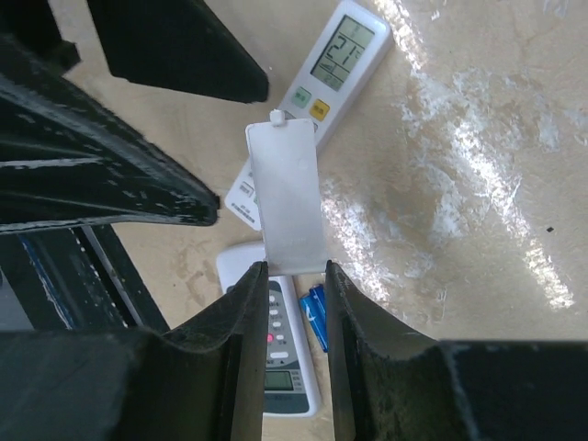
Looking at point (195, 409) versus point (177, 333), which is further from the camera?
point (177, 333)

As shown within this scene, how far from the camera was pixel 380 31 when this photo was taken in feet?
0.655

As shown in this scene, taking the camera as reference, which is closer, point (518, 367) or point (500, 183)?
point (518, 367)

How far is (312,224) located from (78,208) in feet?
0.259

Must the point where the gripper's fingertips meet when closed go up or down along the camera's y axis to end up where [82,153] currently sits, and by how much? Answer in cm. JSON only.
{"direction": "up", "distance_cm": 3.7}

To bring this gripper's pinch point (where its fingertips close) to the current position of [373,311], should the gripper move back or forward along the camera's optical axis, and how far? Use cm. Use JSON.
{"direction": "back", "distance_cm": 5.7}

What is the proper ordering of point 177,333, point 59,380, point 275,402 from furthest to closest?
point 275,402
point 177,333
point 59,380

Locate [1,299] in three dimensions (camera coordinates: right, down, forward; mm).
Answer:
(-313, 76, 372)

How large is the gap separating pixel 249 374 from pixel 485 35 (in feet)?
0.706

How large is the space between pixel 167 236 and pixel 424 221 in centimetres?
20.0

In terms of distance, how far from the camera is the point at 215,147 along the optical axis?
0.267m

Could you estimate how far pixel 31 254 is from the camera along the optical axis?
346 mm

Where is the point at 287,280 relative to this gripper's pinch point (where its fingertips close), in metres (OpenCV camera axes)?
(-0.009, 0.020, 0.103)

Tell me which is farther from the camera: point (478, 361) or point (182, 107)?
point (182, 107)

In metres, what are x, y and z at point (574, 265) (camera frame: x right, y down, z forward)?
(0.156, 0.023, 0.204)

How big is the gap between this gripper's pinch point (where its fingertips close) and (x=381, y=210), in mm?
105

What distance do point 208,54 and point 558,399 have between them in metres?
0.164

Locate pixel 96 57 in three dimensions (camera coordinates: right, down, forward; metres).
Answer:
(-0.166, -0.137, 0.289)

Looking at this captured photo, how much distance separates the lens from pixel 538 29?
19.1 cm

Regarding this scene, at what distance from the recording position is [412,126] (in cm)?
22.0

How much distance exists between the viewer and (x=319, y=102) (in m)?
0.216

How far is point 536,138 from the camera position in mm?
199

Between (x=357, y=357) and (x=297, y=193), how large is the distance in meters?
0.078

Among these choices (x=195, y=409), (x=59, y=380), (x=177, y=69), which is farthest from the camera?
(x=177, y=69)

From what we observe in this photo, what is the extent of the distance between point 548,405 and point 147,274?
32.1 cm

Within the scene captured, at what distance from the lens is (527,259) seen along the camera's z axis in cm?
21.1

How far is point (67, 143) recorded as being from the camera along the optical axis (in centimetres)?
9.5
